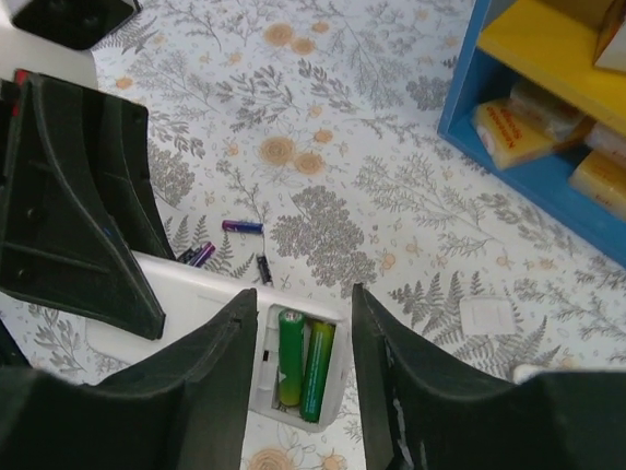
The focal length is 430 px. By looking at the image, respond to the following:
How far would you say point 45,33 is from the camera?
19.6 cm

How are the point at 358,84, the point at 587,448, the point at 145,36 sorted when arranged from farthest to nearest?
1. the point at 145,36
2. the point at 358,84
3. the point at 587,448

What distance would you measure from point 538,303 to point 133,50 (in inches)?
22.57

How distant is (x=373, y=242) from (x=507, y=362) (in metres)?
0.165

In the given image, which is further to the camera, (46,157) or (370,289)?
(370,289)

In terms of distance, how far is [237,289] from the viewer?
0.596ft

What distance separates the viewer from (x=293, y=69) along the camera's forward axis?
537 mm

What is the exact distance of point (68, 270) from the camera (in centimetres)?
19.8

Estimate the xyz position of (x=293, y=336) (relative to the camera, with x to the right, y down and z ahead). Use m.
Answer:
(-0.008, 0.040, 0.169)

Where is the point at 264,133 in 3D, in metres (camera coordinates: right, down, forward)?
(-0.056, -0.117, 0.500)

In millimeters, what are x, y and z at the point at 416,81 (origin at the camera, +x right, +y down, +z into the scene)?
(124, -183, 515)

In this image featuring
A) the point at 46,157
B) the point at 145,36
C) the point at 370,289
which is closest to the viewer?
the point at 46,157

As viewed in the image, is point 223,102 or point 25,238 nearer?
point 25,238

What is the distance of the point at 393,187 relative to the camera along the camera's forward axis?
460 millimetres

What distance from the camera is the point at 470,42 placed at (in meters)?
0.361

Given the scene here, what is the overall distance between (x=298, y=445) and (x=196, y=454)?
333mm

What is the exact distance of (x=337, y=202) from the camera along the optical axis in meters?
0.457

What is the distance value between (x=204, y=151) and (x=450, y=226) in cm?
28.5

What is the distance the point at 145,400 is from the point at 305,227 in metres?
0.402

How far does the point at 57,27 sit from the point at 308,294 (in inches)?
11.57

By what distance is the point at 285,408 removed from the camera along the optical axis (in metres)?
0.179

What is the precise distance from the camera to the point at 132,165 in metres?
0.222

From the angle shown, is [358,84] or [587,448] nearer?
[587,448]
